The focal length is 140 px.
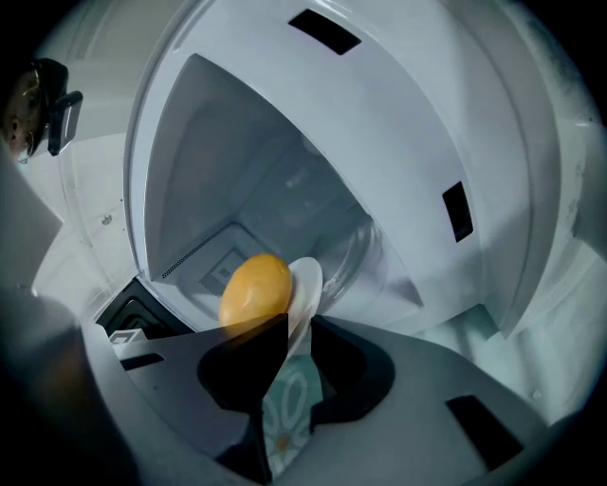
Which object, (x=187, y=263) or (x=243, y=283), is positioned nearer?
(x=243, y=283)

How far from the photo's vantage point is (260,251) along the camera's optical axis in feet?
1.372

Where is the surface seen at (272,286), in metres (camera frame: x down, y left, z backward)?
(0.038, 0.025, -0.121)

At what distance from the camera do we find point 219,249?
1.120 feet

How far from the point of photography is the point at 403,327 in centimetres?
8.9

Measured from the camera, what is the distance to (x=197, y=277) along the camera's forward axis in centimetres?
26.1

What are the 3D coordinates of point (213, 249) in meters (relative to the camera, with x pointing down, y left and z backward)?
(0.016, 0.218, -0.326)

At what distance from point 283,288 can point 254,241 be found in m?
0.322

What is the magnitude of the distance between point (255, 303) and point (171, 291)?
213mm

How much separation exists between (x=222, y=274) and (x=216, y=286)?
0.115 feet

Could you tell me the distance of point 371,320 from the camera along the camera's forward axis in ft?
0.339

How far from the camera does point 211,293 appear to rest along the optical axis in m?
0.271

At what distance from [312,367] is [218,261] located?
30.7 centimetres

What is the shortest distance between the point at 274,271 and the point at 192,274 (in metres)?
0.241

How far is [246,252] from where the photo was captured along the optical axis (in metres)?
0.399

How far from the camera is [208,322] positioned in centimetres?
22.1

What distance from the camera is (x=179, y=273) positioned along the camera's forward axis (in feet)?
0.742

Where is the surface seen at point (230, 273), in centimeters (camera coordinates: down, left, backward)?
(7.9, 17.9, -34.0)

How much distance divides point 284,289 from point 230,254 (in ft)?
0.986
